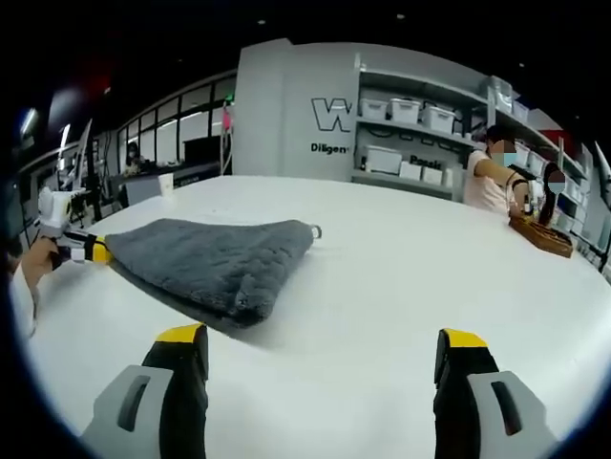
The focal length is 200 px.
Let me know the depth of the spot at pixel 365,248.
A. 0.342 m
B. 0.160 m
A. 0.342 m
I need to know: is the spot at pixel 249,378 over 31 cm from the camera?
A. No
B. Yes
A. No
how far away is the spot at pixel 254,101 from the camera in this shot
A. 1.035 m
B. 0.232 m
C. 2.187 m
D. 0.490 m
C. 2.187 m
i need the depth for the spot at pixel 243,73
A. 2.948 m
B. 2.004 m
B. 2.004 m
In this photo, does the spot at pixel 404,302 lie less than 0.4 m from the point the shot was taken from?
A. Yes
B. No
A. Yes
